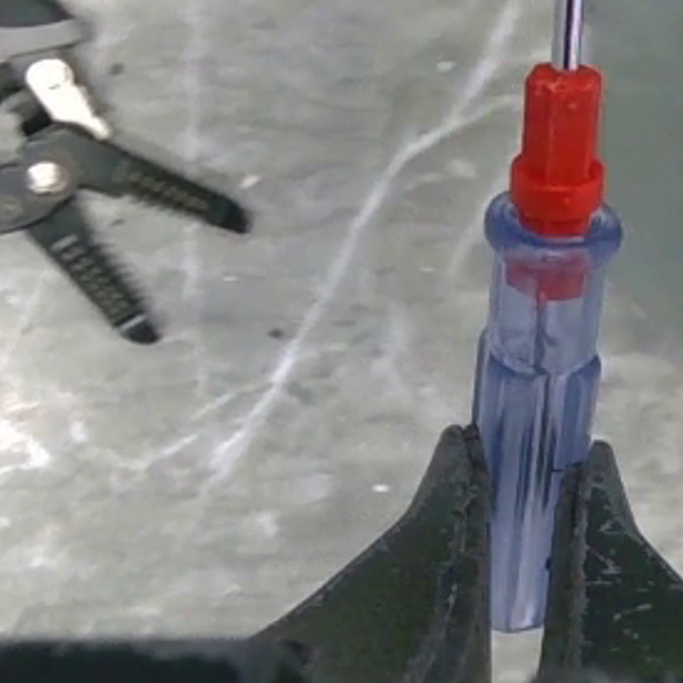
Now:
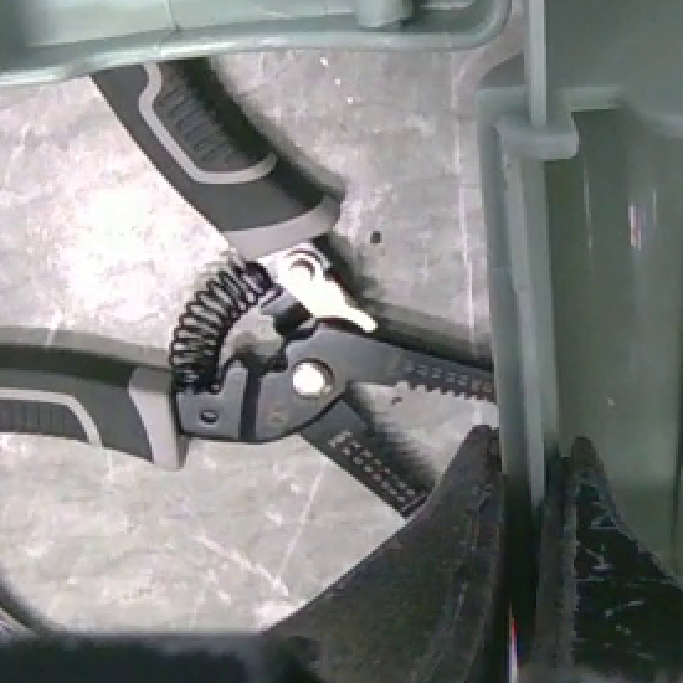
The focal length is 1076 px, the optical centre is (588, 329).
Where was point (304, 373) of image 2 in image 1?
[39, 170]
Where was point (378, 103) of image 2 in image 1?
out of view
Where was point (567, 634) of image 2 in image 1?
on the gripper
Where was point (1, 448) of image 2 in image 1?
out of view
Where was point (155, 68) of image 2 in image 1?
out of view
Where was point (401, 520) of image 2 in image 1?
[110, 341]
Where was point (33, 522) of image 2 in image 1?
out of view
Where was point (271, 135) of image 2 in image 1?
out of view
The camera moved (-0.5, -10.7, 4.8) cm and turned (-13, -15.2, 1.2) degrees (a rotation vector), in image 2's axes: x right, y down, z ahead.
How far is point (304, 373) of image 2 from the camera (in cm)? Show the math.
Same point in image 1: (39, 170)
Lens distortion: small
Corrected for the turn = (39, 170) rotated by (13, 15.2, -1.2) degrees = (338, -57)
Shift in y = -57 - 373 = -430 px
Pixels from centre = -57 - 329 = -386 px
Depth = (focal length * move down - pixels from centre * move ahead) / shift = (1076 * (-10.7) - (-386) * 4.8) / (-430) = (-11513.2 - (-1852.8)) / (-430) = -9660.4 / (-430) = 22.5 cm
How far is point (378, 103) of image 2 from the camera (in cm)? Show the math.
Same point in image 1: out of view, so can't triangulate
Depth: about 21.0 cm
